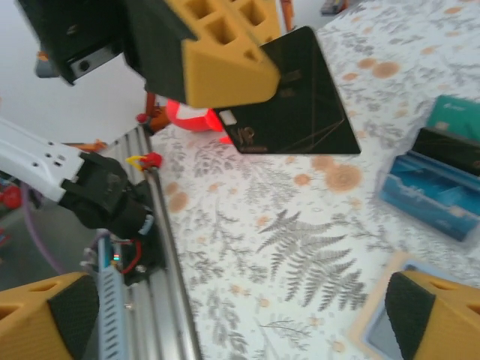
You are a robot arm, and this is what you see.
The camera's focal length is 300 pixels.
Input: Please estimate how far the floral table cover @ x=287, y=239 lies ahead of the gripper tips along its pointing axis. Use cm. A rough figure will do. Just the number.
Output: 23
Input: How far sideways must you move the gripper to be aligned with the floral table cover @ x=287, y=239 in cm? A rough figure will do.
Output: 6 to the right
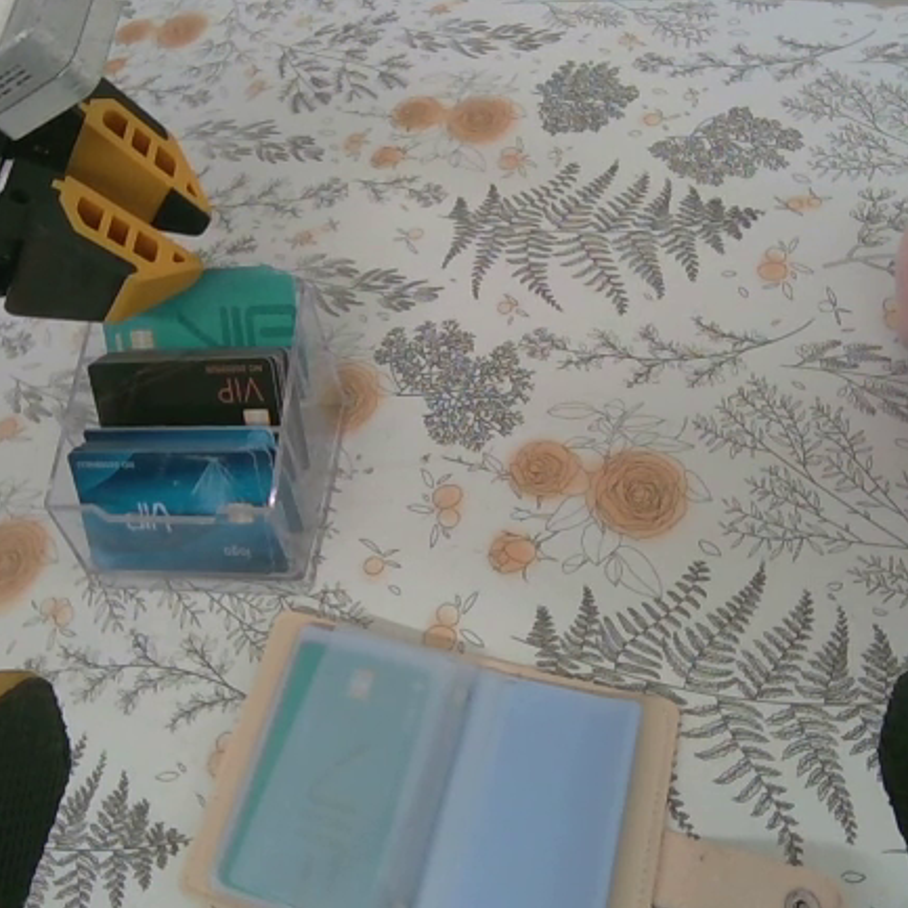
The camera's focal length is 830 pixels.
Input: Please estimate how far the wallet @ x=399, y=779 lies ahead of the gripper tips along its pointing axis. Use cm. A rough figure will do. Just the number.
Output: 13
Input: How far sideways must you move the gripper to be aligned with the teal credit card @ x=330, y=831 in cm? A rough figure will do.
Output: 5 to the left
